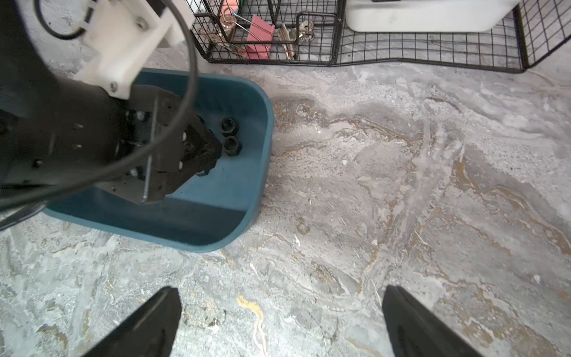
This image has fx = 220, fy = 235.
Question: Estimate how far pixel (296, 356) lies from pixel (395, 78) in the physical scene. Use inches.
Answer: 12.4 inches

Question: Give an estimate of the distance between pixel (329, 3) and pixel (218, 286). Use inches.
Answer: 15.1 inches

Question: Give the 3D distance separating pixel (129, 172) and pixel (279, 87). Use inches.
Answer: 8.5 inches

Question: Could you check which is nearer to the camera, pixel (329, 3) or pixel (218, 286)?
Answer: pixel (218, 286)

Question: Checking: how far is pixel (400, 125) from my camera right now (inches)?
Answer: 10.5 inches

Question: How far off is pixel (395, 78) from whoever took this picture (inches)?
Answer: 11.1 inches

